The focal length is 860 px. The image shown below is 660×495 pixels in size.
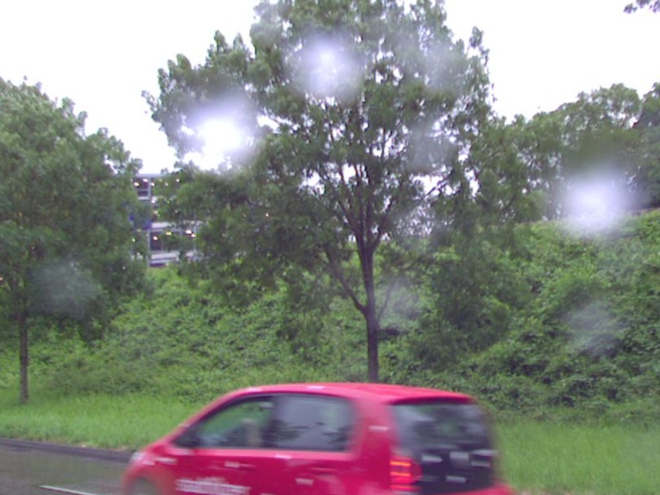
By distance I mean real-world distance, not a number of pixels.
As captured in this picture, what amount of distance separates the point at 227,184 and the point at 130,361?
19.8 m

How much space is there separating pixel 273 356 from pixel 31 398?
30.5 ft

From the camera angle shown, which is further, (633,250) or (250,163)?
(633,250)

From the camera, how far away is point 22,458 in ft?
62.1

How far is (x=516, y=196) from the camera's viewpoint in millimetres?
17206

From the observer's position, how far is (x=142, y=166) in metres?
28.0

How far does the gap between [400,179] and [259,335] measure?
14.8m

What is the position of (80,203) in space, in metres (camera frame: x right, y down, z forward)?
(-7.68, -1.24, 27.25)

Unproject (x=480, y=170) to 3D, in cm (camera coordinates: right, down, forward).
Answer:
(287, -141, 1645)

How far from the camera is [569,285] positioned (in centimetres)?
2204

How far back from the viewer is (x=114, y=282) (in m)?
25.7

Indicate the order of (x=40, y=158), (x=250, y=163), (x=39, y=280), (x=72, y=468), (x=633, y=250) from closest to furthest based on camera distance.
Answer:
(x=250, y=163)
(x=72, y=468)
(x=633, y=250)
(x=39, y=280)
(x=40, y=158)

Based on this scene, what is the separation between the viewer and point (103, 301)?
25135 millimetres

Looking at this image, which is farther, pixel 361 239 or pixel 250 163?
pixel 361 239

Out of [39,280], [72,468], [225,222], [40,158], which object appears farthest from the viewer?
[40,158]

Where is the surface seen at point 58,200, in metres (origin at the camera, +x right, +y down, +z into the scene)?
(-8.15, -1.32, 26.59)

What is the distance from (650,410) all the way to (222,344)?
17516 mm

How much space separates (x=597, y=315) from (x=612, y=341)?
177cm

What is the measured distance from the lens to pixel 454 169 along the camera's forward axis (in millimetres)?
14438

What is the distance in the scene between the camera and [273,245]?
48.7 feet

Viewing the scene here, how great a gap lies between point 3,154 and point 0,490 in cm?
1641

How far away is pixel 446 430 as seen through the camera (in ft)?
18.0

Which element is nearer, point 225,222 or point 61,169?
point 225,222
